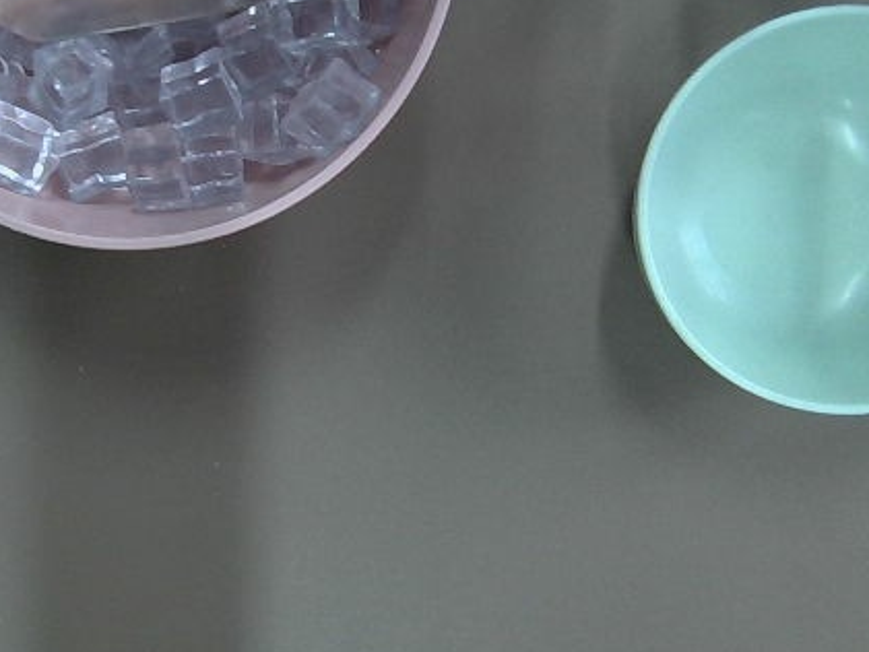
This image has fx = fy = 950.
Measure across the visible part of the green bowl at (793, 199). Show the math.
Actual span: about 13.1 cm
Edges: (793, 15), (793, 407)
Span in the image = 407 - 15 = 392 px
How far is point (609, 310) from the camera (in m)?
0.376
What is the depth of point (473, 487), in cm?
37.9
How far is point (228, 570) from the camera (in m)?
0.385
